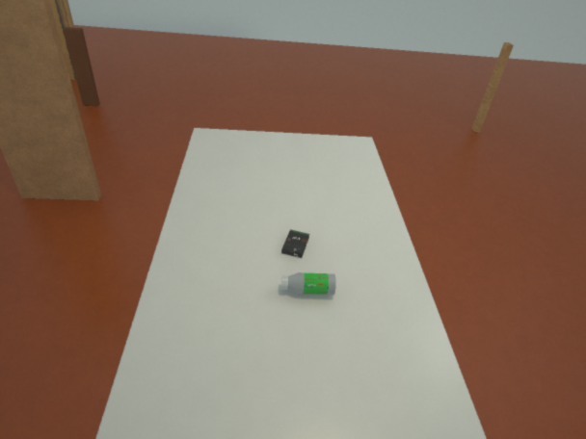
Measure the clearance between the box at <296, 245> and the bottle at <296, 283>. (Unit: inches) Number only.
2.9
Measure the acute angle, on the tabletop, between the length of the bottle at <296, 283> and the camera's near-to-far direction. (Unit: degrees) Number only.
86
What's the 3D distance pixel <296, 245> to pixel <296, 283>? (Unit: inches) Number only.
5.4
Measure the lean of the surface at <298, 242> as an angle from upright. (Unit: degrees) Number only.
90
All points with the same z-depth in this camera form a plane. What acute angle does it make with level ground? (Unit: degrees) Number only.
50
